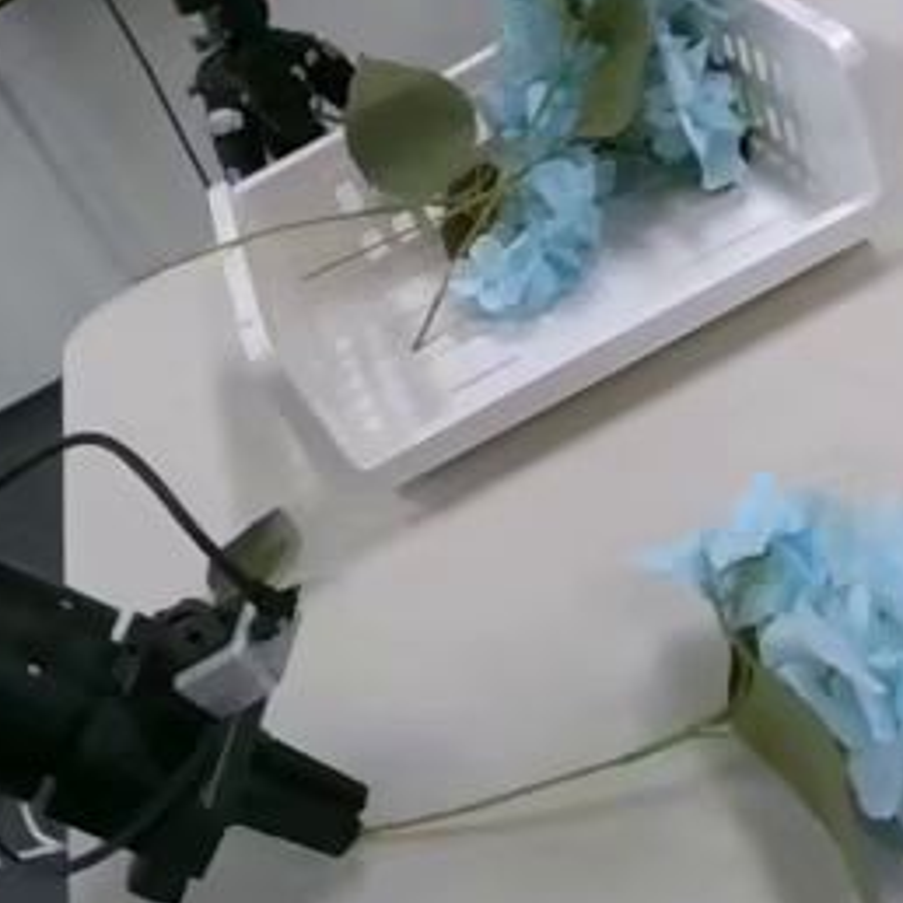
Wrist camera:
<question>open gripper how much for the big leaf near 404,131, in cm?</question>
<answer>About 9.0 cm</answer>
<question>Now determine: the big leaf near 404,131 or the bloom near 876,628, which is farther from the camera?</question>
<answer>The big leaf</answer>
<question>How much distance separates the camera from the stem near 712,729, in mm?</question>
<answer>About 574 mm</answer>
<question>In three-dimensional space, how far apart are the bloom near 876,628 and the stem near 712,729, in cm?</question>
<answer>About 9.3 cm</answer>
